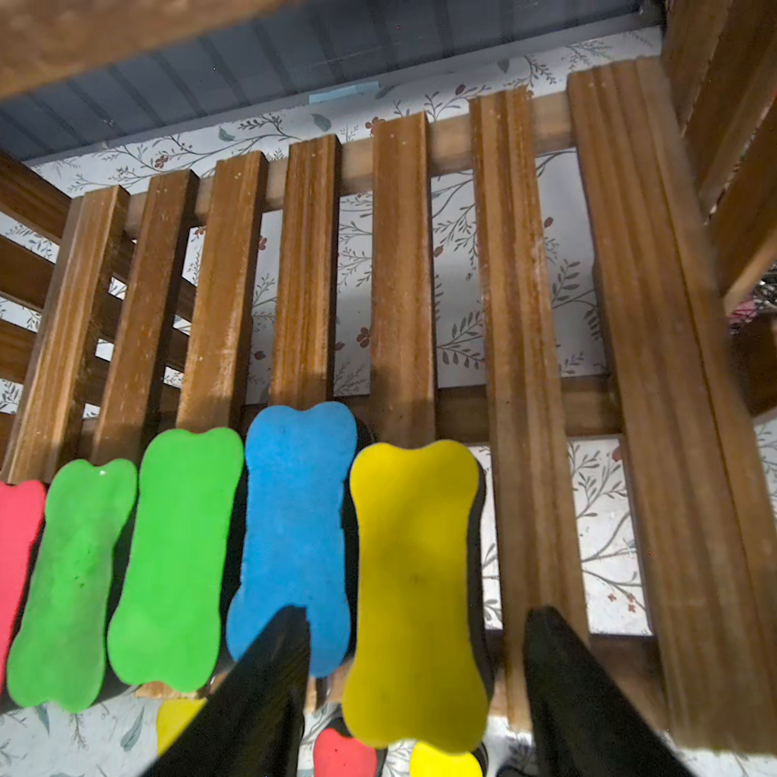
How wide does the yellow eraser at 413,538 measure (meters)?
Approx. 0.033 meters.
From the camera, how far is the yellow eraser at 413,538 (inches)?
Approx. 4.7 inches.
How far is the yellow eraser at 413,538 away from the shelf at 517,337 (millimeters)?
Approx. 71 millimeters.
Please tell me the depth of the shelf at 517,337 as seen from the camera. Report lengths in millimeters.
Approx. 149 millimeters.
